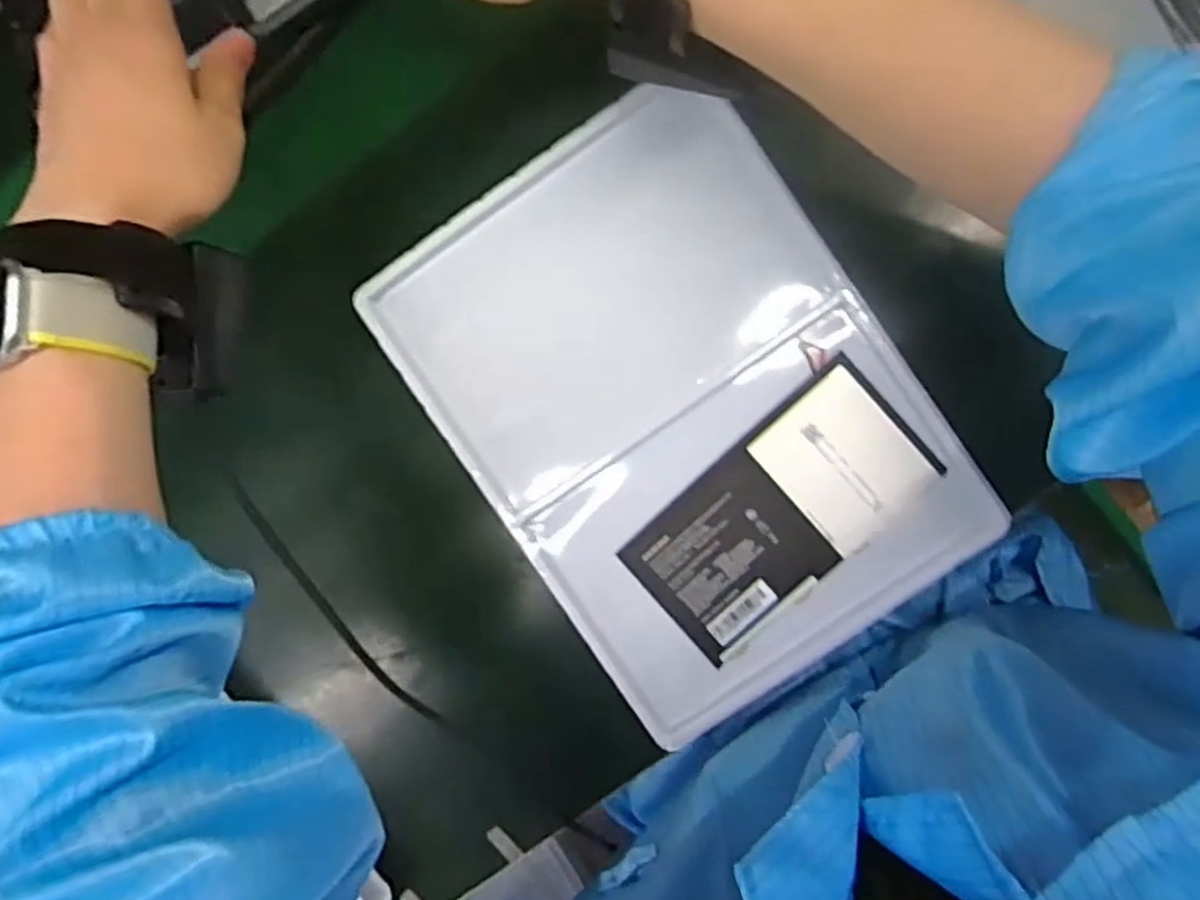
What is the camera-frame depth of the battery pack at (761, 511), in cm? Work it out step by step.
Edge pixels: (667, 613), (894, 411)
Real span across the view ≈ 17.4 cm
Span in pixels = √((894 - 667)² + (613 - 411)²) = 304 px
Focal length ≈ 760 px
Distance from the camera = focal length · real span / span in pixels = 760 · 17.4 / 304 = 43.5 cm
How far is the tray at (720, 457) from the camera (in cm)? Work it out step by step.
Edge pixels: (519, 169), (842, 646)
Real span across the view ≈ 32.5 cm
Span in pixels = √((842 - 519)² + (646 - 169)²) = 576 px
Distance from the camera = focal length · real span / span in pixels = 760 · 32.5 / 576 = 42.9 cm
